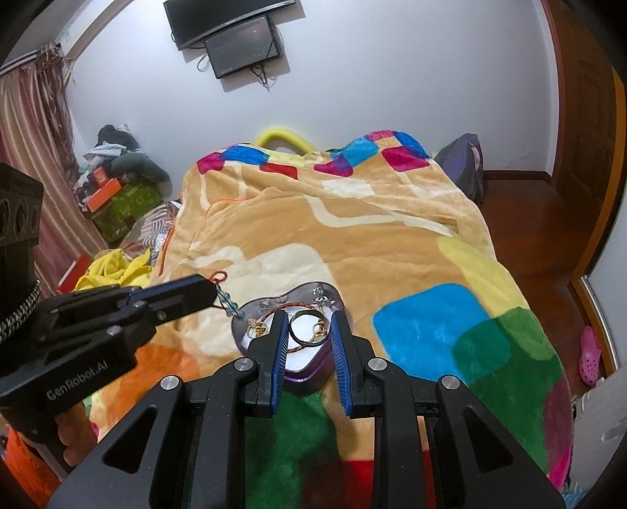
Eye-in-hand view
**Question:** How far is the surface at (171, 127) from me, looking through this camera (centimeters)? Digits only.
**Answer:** 128.6

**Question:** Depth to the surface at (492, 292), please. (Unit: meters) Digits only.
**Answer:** 0.186

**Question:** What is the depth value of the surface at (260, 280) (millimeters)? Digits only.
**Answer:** 290

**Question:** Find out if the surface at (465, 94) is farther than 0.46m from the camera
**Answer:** yes

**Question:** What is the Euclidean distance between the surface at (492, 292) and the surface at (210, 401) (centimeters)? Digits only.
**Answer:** 24.9

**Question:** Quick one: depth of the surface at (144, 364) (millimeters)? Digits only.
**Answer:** 199

